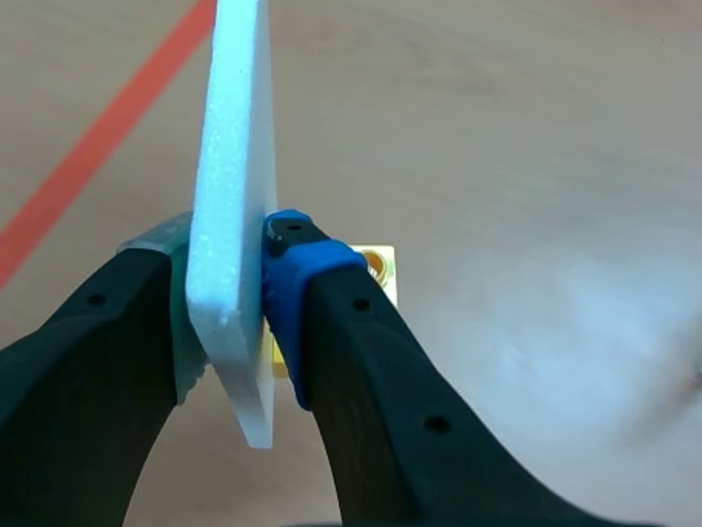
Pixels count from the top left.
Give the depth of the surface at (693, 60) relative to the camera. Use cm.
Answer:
31.3
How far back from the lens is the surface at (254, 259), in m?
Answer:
0.102
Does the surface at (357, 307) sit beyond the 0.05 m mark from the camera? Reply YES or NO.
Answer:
YES
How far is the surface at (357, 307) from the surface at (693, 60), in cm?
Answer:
30.3
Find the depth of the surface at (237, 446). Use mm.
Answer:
233
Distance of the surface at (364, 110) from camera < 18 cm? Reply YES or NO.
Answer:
NO
